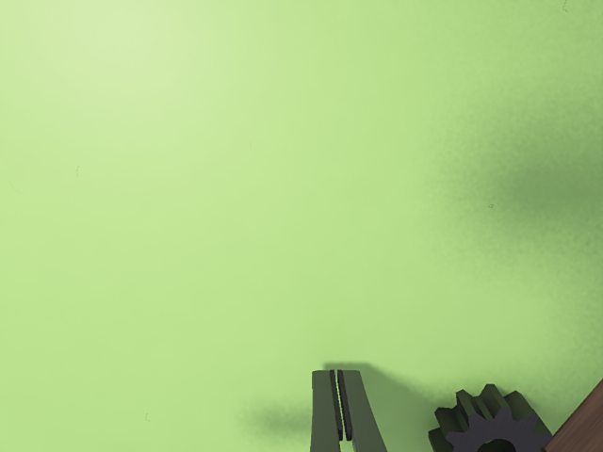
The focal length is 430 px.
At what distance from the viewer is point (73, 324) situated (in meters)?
0.149

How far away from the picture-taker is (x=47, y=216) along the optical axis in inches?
5.42

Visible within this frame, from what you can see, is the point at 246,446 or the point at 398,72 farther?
the point at 246,446

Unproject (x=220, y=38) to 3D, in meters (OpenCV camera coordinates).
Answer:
(-0.023, -0.053, 0.123)

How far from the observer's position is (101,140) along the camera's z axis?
5.15 inches

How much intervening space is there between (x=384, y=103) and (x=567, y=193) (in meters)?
0.066

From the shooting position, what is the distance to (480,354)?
0.154 metres

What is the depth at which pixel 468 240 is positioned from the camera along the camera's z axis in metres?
0.141

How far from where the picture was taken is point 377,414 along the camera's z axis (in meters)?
0.161

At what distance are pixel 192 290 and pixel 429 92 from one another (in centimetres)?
9.8

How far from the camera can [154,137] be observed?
5.14 inches

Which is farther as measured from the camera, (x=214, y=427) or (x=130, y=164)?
(x=214, y=427)

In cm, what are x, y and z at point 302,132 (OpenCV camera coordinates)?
(0.0, -2.8, 13.1)

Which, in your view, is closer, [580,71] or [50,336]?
[580,71]

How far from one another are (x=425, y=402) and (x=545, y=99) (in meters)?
0.111

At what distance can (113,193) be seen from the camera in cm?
13.6
